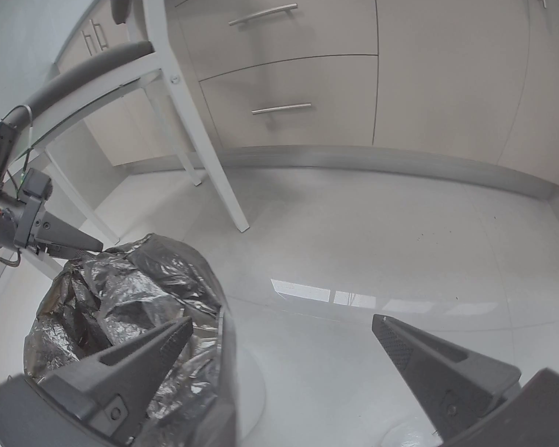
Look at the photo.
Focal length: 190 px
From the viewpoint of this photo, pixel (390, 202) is 18.1 in away.
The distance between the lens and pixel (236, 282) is 15.2 in.
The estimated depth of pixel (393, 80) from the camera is 12.4 in.
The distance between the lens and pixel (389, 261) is 14.0 in.
